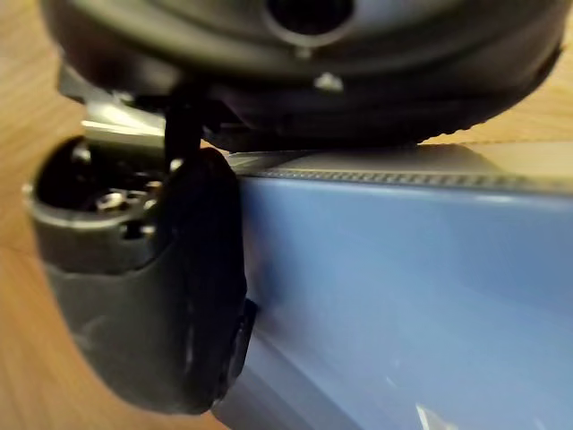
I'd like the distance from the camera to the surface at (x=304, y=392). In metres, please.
0.09 m

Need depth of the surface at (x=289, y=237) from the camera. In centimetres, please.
7 cm

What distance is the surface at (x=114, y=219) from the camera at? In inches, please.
2 in

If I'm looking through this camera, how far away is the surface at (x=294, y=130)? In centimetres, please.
6 cm

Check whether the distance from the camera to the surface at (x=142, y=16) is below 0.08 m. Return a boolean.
true

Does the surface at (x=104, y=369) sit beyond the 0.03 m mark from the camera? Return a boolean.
true

